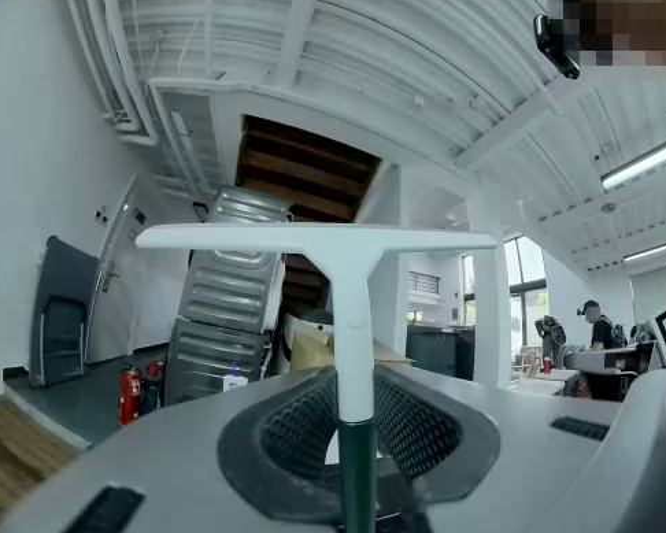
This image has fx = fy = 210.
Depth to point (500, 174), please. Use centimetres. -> around 174.1 centimetres
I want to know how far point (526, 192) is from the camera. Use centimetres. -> around 184.9 centimetres
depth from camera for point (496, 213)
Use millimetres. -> around 1684 millimetres
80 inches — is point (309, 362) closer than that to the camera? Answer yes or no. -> yes
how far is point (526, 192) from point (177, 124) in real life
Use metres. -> around 3.690 metres
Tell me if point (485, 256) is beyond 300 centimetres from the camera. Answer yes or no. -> no
